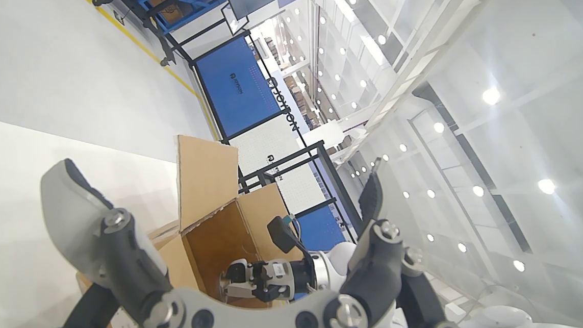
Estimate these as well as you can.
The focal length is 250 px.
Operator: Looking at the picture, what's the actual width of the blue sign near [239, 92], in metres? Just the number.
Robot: 0.865
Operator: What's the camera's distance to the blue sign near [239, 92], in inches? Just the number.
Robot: 142.8
